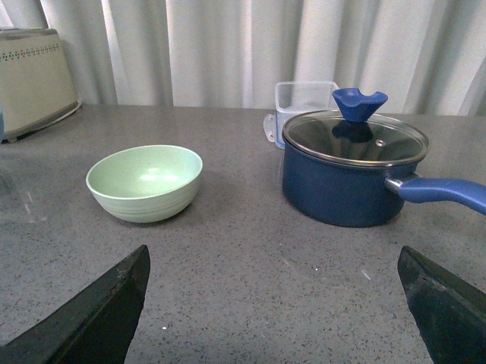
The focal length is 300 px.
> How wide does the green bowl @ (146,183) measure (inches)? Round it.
5 in
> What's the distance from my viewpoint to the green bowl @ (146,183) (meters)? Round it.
0.42 m
